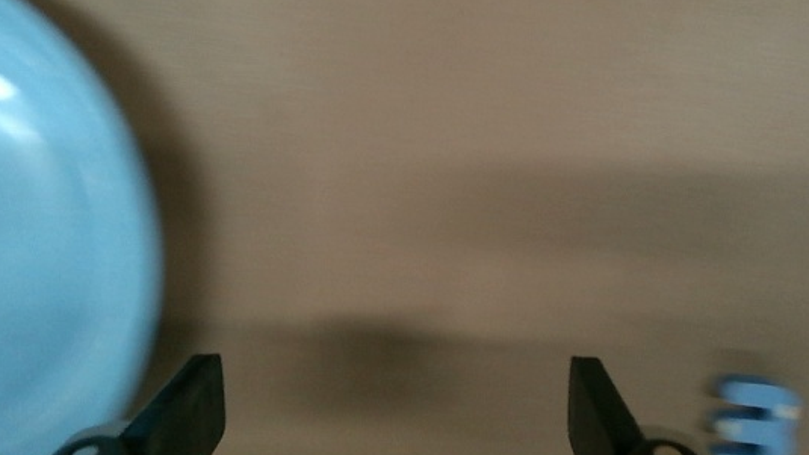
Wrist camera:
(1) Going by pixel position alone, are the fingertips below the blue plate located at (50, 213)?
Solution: Yes.
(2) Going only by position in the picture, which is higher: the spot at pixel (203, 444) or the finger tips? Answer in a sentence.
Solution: In the picture, the finger tips appear higher than the spot at pixel (203, 444).
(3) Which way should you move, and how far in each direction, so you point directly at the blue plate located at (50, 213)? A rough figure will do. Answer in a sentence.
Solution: The in-plane displacement between the gripper axis and the blue plate located at (50, 213) amounts to 121 millimetres to the left and 43 millimetres up.
